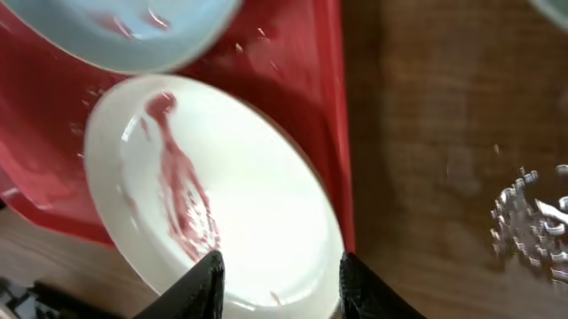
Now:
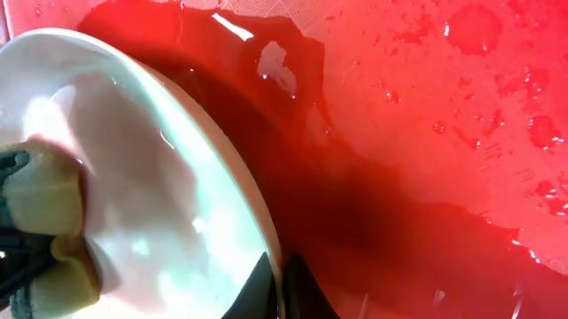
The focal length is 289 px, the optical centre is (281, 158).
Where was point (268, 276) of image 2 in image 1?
on the gripper
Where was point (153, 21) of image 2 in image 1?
out of view
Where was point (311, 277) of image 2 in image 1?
on the gripper
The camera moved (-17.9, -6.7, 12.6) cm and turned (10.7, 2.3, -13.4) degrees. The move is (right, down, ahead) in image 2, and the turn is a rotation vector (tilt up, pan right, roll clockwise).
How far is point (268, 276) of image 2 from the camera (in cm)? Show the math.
Same point in image 1: it moves with the camera, so can't triangulate
Depth by eye: about 7.3 cm
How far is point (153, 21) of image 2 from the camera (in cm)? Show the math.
Same point in image 1: out of view, so can't triangulate
Depth by eye: about 10.3 cm
